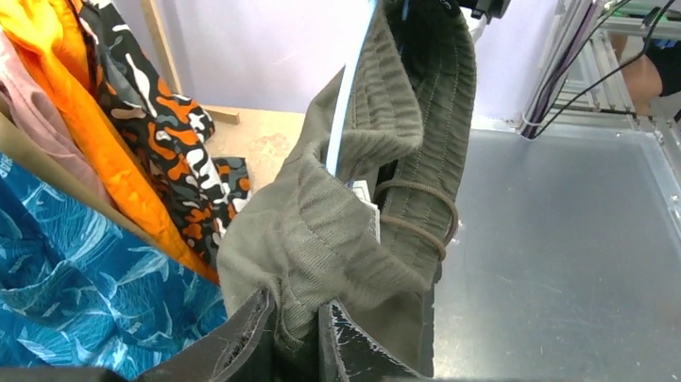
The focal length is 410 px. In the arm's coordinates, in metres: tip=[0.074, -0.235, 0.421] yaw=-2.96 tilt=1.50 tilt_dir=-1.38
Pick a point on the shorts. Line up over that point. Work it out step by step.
Shorts: pixel (336, 226)
Where the gripper would land: (296, 298)
Error right in the image ≈ 0.015 m
Error up in the image ≈ 0.013 m
Image right, in the arm's axes = (cos(yaw), sin(yaw)) = (cos(-2.96), sin(-2.96)) = (-0.984, -0.181)
Image up, in the arm's axes = (-sin(yaw), cos(yaw)) = (0.181, -0.984)
Move = error right × image right + error up × image up = 0.015 × (-0.984, -0.181) + 0.013 × (0.181, -0.984) = (-0.012, -0.016) m
Goal = tip + move = (0.074, -0.235) + (-0.012, -0.016) = (0.062, -0.251) m
Distance to move = √((-0.012)² + (-0.016)²) = 0.02000 m
Lined up before moving (within 0.02 m)? 0.02000 ≥ 0.02, so no
